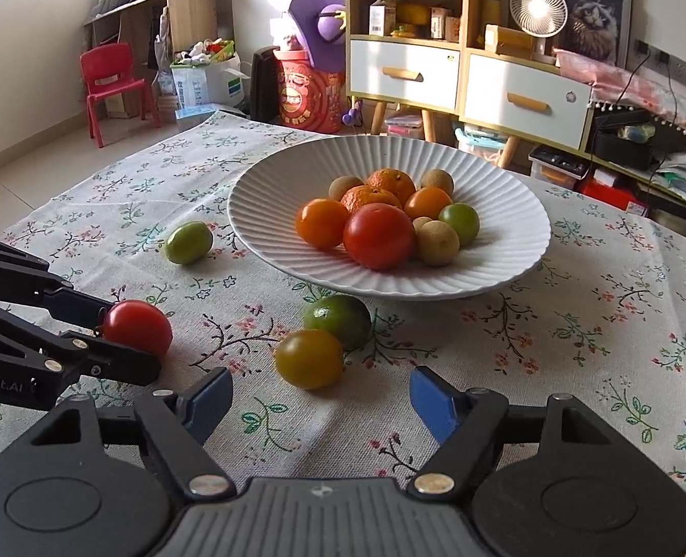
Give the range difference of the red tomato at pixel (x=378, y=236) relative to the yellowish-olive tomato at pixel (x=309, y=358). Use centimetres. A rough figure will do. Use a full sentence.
Subtracting the depth of the yellowish-olive tomato at pixel (x=309, y=358) from that of the red tomato at pixel (x=378, y=236) gives 3 cm.
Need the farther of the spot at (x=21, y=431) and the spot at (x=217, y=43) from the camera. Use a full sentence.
Out of the spot at (x=21, y=431) and the spot at (x=217, y=43), the one further from the camera is the spot at (x=217, y=43).
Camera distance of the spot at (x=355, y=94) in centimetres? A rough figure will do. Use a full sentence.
The depth of the spot at (x=355, y=94) is 115 cm.
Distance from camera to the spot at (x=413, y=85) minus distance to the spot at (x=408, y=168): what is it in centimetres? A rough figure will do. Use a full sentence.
From the camera, the spot at (x=413, y=85) is more distant than the spot at (x=408, y=168) by 74 cm.
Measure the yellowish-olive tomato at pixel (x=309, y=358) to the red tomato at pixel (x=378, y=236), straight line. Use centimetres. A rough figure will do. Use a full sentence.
The red tomato at pixel (x=378, y=236) lies at a distance from the yellowish-olive tomato at pixel (x=309, y=358) of about 7 cm.
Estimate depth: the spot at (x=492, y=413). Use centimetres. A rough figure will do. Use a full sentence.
In camera coordinates, the spot at (x=492, y=413) has a depth of 8 cm.
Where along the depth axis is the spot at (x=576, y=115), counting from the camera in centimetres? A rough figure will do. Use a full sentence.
Along the camera's viewing axis, the spot at (x=576, y=115) is 83 cm out.
